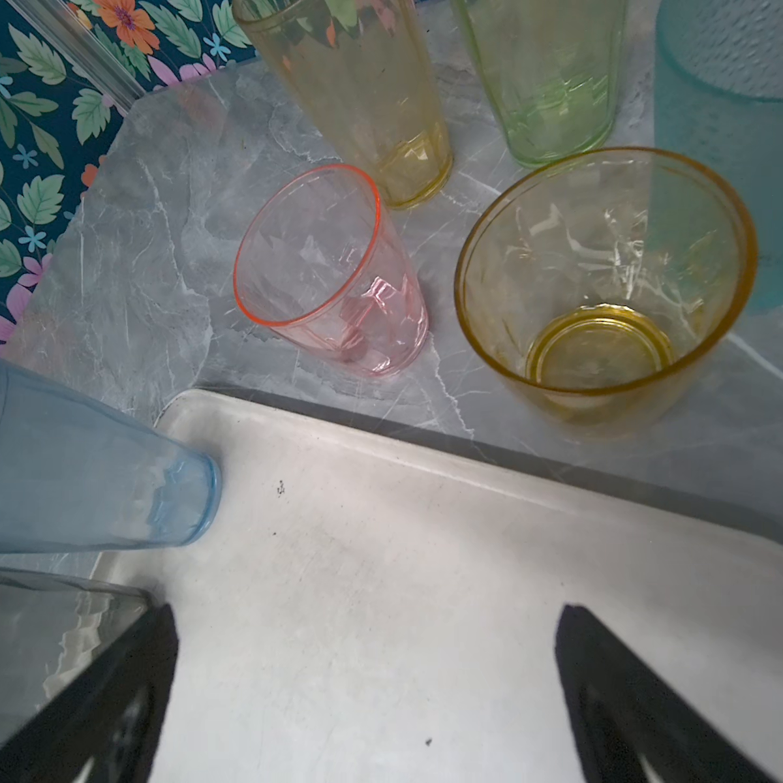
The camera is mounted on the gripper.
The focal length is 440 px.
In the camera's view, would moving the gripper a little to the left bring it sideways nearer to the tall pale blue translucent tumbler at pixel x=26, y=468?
yes
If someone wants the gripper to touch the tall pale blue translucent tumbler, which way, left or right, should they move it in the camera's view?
left
